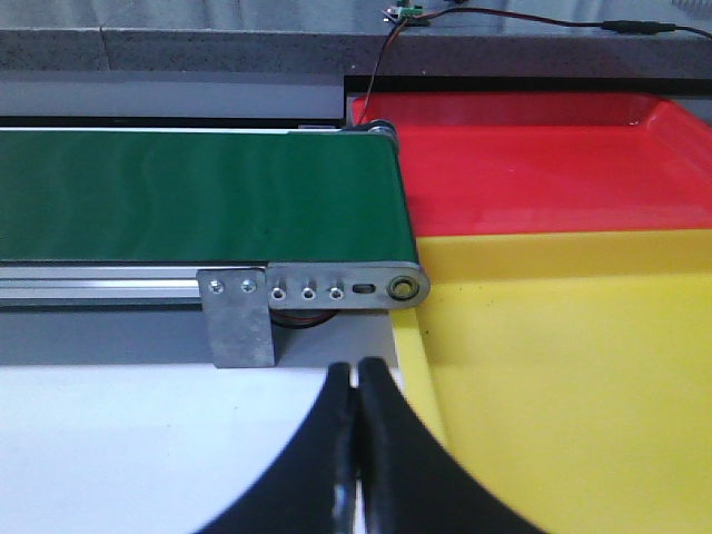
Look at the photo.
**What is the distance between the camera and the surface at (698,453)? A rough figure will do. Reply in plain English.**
It's about 0.26 m away.

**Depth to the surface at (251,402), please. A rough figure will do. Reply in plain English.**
It's 0.29 m away.

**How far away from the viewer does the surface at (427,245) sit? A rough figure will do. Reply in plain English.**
Somewhere near 0.35 m.

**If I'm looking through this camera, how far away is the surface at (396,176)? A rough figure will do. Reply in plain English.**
The camera is 0.34 m from the surface at (396,176).

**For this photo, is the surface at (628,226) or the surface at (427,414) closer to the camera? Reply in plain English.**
The surface at (427,414) is in front.

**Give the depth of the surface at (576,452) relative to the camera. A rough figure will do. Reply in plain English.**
It's 0.26 m away.

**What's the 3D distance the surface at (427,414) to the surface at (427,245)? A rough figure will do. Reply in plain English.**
Around 0.13 m, point to point.

